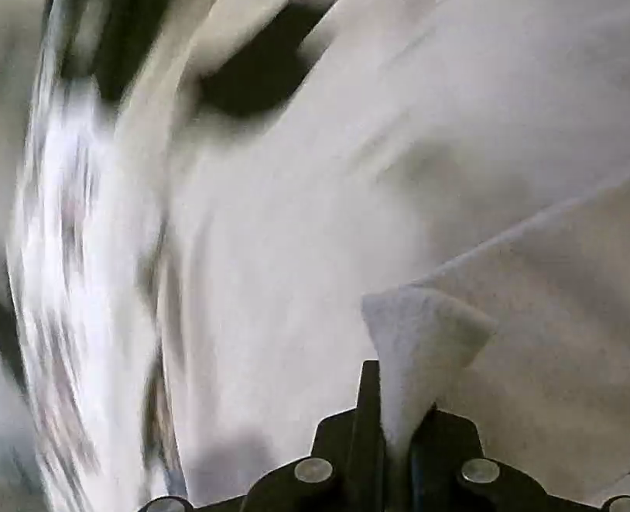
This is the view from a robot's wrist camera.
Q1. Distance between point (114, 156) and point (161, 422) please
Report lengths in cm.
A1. approx. 31.6 centimeters

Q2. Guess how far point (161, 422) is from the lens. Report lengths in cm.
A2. approx. 40.5 centimeters

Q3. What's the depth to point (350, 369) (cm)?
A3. approx. 25.9 centimeters

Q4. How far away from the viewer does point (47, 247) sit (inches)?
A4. approx. 28.4 inches

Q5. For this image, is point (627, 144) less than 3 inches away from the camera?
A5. no

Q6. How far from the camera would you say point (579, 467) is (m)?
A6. approx. 0.140 meters

